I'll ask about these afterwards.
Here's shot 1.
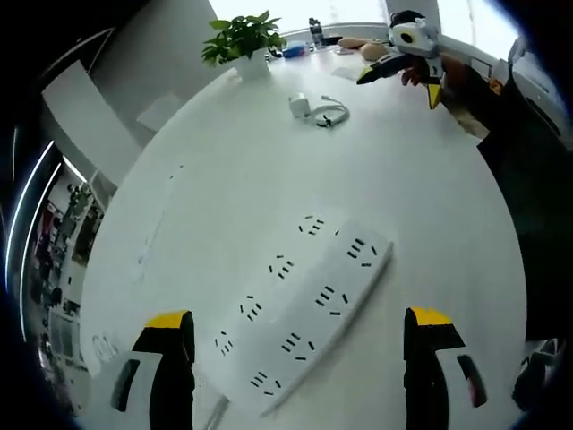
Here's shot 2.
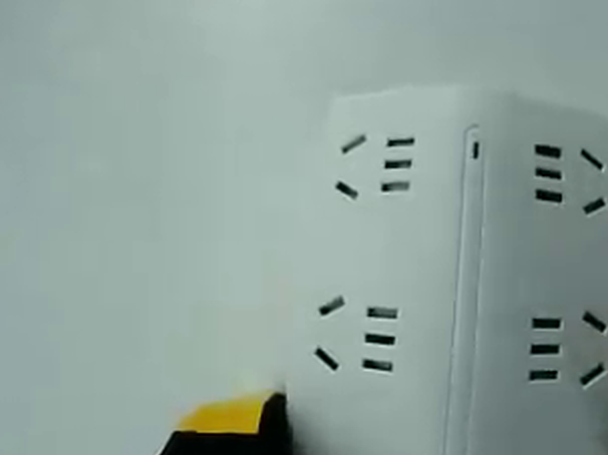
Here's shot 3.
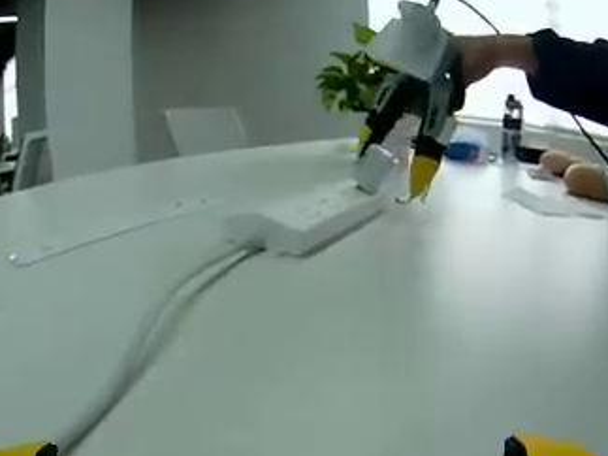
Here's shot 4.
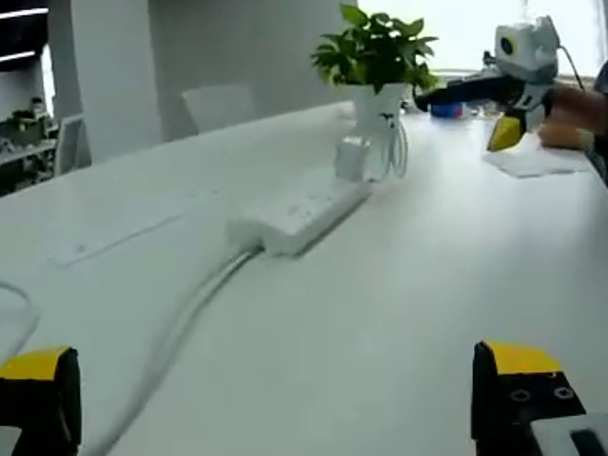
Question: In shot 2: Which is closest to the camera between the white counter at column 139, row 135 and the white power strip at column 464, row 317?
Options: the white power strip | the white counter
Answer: the white power strip

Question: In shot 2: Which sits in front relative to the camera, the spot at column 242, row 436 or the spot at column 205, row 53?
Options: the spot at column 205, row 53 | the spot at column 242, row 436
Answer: the spot at column 242, row 436

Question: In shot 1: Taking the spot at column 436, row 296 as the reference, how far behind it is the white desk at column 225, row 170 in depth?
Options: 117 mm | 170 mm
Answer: 170 mm

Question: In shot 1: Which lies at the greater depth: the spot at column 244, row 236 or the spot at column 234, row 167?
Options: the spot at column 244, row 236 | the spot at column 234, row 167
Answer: the spot at column 234, row 167

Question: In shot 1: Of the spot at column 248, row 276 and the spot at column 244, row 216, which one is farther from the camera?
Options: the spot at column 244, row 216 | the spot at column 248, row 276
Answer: the spot at column 244, row 216

